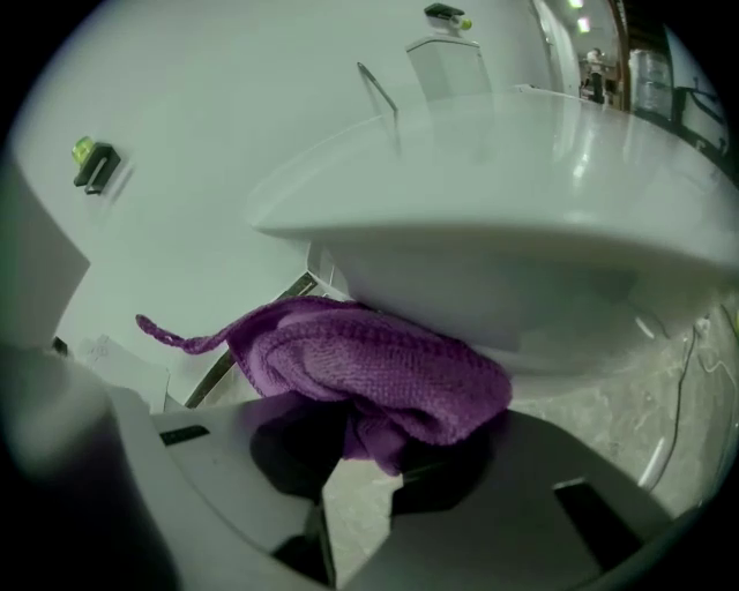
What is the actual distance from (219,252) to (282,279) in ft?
1.016

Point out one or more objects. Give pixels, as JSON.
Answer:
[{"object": "purple knitted cloth", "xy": [370, 369]}, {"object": "white ceramic toilet", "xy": [519, 276]}]

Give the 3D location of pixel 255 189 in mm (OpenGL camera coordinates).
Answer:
(-454, 403, -540)

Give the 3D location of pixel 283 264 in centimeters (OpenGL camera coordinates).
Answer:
(-42.5, 13.9, -76.6)

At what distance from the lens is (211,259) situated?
568 millimetres

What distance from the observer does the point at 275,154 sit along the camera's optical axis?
0.505 meters

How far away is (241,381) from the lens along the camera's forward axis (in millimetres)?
735

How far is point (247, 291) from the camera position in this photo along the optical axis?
0.727m

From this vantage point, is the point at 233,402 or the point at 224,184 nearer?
the point at 224,184

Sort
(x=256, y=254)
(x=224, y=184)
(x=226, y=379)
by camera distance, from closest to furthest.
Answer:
(x=224, y=184) < (x=256, y=254) < (x=226, y=379)

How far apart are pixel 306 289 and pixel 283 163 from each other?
1.954ft

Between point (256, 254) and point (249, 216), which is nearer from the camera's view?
point (249, 216)

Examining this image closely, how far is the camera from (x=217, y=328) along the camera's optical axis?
2.341ft

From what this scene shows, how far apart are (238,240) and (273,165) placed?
0.330 meters

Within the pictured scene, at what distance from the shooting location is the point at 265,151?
0.481m

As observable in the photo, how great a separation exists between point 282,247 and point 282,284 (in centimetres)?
18.9

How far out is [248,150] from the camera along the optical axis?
0.448m

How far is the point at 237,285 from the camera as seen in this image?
0.687 meters
